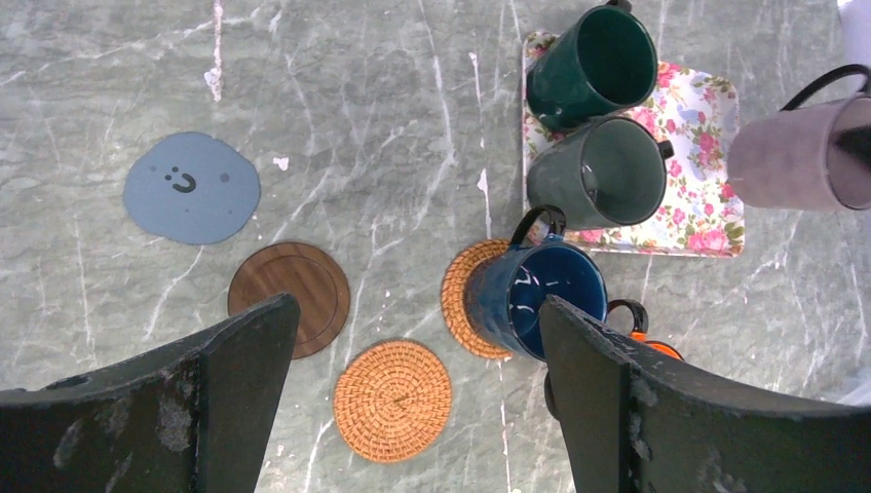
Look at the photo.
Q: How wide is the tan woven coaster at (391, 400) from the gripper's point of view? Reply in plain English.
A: I'd estimate 9.8 cm.
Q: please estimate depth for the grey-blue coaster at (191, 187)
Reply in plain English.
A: Close to 32.6 cm.
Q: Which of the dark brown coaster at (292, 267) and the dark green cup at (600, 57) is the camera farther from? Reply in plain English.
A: The dark green cup.
